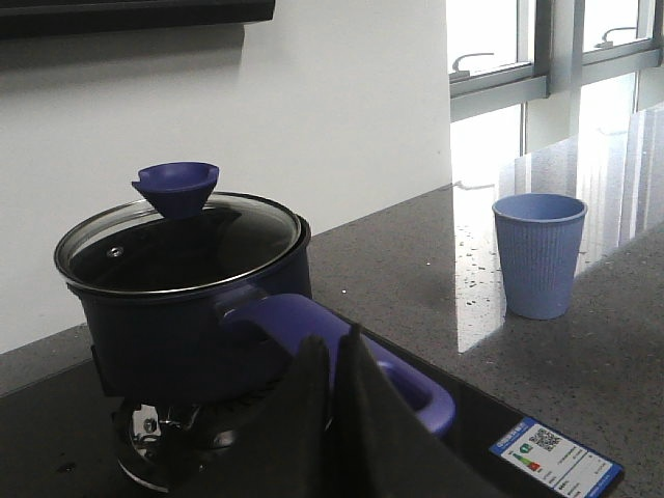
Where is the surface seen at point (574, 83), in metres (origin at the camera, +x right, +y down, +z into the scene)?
(0.802, -0.480, 1.713)

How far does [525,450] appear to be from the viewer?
34.6 centimetres

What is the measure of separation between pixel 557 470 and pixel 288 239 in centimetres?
22.8

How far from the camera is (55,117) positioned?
0.53m

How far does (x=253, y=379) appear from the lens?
32.2 cm

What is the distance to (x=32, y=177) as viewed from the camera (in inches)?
20.74

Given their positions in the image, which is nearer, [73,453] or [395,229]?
[73,453]

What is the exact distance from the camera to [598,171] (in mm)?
911

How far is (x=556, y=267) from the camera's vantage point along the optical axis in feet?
1.54

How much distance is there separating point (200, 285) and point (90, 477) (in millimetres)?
186

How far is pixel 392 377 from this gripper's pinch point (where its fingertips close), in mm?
77

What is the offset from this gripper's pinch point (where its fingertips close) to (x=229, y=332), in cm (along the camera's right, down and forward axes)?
(-6.0, 2.9, 18.7)

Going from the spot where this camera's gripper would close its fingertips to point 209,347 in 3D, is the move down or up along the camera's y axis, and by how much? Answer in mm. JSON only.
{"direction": "down", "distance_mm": 38}

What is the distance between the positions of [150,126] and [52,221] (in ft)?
0.48

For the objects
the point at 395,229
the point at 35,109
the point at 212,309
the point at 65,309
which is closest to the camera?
the point at 212,309

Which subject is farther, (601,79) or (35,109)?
(601,79)

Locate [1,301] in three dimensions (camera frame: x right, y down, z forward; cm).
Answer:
(-34.3, 7.6, 53.6)

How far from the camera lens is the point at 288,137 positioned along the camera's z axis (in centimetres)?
70.5

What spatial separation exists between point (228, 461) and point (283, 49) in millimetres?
663

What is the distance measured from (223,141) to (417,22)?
1.261ft

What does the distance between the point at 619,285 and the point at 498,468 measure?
11.74 inches

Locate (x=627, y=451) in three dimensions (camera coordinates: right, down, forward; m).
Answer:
(0.194, 0.147, 0.340)

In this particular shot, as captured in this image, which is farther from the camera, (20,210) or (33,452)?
(20,210)

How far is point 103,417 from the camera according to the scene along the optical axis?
1.415 feet

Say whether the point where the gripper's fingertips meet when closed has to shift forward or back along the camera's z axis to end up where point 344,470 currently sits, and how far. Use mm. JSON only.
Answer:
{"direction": "back", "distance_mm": 28}

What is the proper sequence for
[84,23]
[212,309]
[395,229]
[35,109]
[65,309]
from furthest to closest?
[395,229]
[65,309]
[35,109]
[84,23]
[212,309]

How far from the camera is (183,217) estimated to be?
0.35 m
